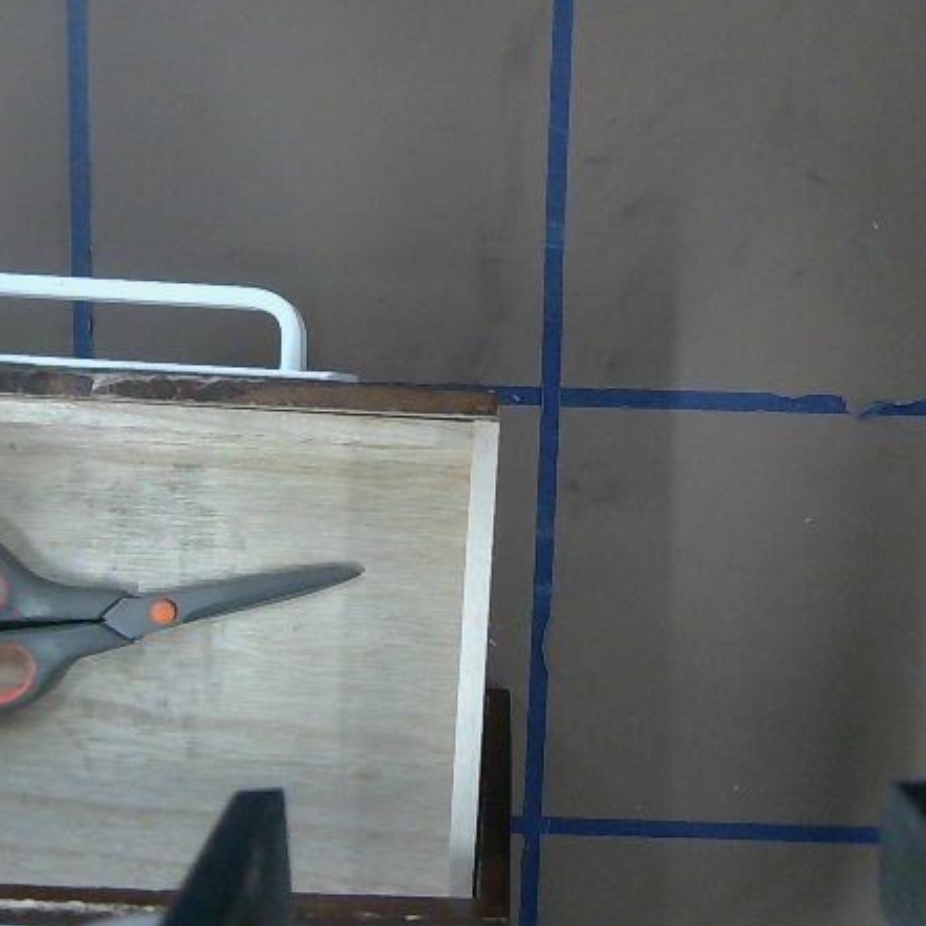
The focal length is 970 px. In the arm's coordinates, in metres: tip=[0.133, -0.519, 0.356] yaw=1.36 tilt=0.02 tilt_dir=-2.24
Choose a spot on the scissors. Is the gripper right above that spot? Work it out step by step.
Scissors: pixel (11, 635)
Going straight down, the gripper lands at: (544, 502)
Error right in the image ~ -0.213 m
Error up in the image ~ -0.031 m
Image right, in the arm's axes = (cos(yaw), sin(yaw)) = (cos(1.36), sin(1.36)) = (0.209, 0.978)
Image up, in the arm's axes = (-sin(yaw), cos(yaw)) = (-0.978, 0.209)
Move = error right * image right + error up * image up = -0.213 * (0.209, 0.978) + (-0.031) * (-0.978, 0.209) = (-0.014, -0.215) m
Goal = tip + move = (0.133, -0.519) + (-0.014, -0.215) = (0.119, -0.734) m
Distance to move = sqrt((-0.014)**2 + (-0.215)**2) = 0.215 m
Lined up (within 0.02 m)? 0.215 >= 0.02, so no
